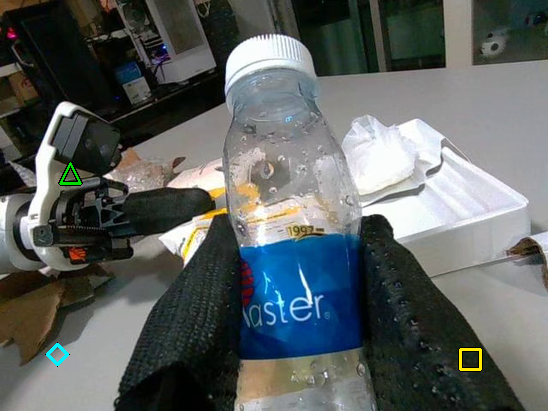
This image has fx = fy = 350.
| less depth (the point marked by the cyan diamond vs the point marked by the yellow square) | the point marked by the yellow square |
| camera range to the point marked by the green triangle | 24.4 cm |
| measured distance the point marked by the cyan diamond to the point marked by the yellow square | 25.1 cm |
